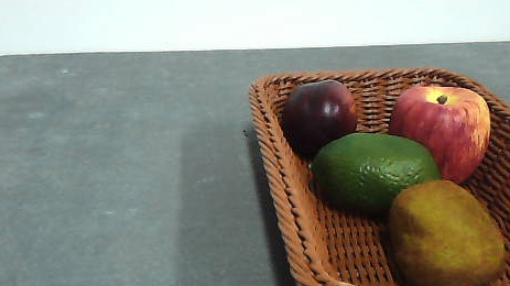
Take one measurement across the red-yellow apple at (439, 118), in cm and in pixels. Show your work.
Actual size ≈ 7.2 cm
Opposite edges: (406, 89), (483, 156)
Size in the image = √((483 - 406)² + (156 - 89)²) = 102 px
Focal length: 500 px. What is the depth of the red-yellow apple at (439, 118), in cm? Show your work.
Depth = focal length · actual size / size in the image = 500 · 7.2 / 102 = 35.3 cm
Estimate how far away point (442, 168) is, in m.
0.349
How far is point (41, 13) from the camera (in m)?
0.649
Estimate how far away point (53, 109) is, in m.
0.522
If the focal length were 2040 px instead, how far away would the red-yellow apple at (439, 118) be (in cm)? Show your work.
Depth = focal length · actual size / size in the image = 2040 · 7.2 / 102 = 144.0 cm
